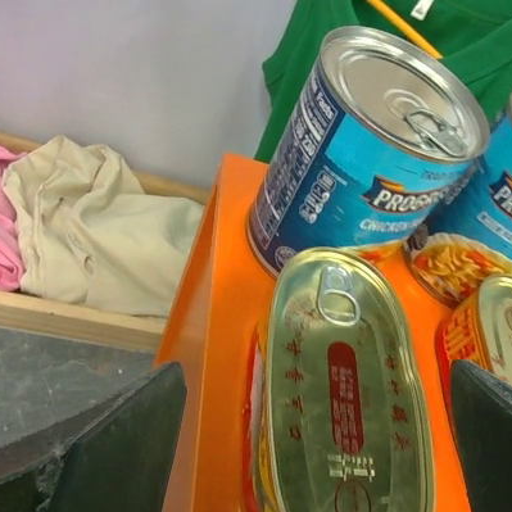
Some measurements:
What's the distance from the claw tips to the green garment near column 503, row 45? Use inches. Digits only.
11.1
